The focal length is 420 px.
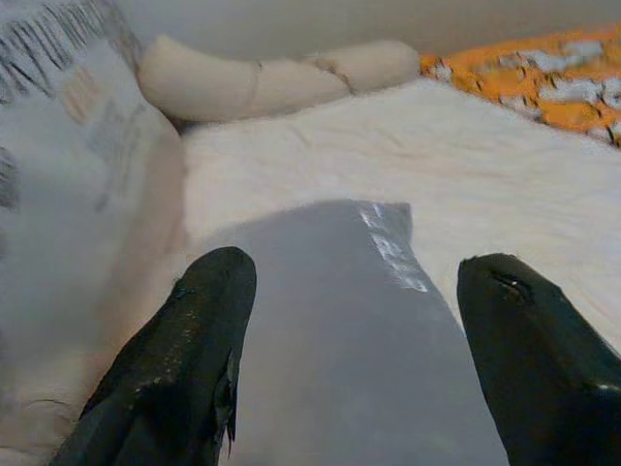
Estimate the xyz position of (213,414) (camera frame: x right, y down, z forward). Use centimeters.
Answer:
(-1.6, 2.9, 6.8)

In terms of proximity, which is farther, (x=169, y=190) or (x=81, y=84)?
(x=169, y=190)

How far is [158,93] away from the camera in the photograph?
92.6 centimetres

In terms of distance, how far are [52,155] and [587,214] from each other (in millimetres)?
623

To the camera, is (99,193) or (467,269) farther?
(99,193)

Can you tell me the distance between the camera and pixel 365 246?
29.8 cm

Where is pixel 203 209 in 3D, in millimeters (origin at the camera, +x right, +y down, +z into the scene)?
(-171, -37, 682)

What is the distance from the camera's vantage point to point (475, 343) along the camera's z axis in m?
0.090

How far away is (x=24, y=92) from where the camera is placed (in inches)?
15.70

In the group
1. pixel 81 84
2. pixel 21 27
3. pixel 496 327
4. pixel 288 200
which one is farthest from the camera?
pixel 288 200

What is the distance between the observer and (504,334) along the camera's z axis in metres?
0.077

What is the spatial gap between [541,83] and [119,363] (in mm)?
1121

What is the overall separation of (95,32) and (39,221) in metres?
0.498

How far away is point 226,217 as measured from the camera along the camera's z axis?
0.651 metres

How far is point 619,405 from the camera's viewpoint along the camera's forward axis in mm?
56

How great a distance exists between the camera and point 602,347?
63 mm

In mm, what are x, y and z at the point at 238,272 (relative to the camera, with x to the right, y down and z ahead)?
(-14, 8, 85)

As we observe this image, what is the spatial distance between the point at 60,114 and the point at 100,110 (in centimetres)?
12.9

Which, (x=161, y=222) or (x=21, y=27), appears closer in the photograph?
(x=21, y=27)

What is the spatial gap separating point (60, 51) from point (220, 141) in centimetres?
40.7

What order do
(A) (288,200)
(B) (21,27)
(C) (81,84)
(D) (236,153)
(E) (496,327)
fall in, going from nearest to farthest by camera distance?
(E) (496,327) → (B) (21,27) → (C) (81,84) → (A) (288,200) → (D) (236,153)

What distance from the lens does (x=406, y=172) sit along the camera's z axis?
71.1 centimetres

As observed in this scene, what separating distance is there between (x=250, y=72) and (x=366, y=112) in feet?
0.949
